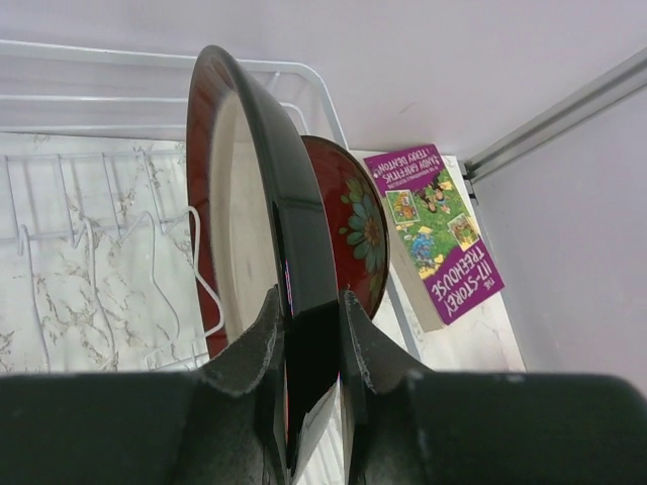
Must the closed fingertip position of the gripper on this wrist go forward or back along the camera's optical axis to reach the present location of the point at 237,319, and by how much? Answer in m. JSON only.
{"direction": "forward", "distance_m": 0.098}

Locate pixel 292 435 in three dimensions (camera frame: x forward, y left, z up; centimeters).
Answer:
(10.5, 0.8, -5.2)

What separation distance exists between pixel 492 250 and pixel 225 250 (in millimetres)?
463

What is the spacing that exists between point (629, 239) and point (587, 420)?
521 mm

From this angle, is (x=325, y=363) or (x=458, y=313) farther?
(x=458, y=313)

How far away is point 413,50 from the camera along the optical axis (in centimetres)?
32.3

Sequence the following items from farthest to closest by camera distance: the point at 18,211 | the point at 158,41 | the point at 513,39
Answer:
the point at 513,39 → the point at 18,211 → the point at 158,41

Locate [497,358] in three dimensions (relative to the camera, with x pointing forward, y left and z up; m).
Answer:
(0.468, -0.210, -0.137)

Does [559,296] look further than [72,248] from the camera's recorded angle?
Yes

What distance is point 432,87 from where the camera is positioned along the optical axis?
38.2cm

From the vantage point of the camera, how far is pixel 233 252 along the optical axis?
23.9 cm

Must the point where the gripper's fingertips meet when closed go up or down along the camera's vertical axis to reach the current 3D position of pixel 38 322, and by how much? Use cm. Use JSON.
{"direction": "down", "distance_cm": 3.4}

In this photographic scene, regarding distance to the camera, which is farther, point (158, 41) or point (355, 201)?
point (158, 41)

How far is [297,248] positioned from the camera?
10.9 centimetres

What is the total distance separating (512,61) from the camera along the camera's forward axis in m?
0.37

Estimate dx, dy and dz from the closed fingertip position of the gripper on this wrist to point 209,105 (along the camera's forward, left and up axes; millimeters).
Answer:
(57, 56, 93)

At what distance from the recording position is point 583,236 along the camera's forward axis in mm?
479

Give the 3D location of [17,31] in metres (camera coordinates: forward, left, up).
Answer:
(0.225, 0.174, 0.121)

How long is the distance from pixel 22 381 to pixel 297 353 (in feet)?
0.24

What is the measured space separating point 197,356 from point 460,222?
332 millimetres

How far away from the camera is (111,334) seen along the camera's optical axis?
0.29 metres

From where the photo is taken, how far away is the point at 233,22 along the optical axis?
255 mm

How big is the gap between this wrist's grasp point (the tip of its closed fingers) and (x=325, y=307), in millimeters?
33

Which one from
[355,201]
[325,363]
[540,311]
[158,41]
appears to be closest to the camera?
[325,363]

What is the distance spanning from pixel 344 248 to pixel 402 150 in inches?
11.32

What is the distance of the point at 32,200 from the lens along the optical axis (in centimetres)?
29.2

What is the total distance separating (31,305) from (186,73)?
0.20 m
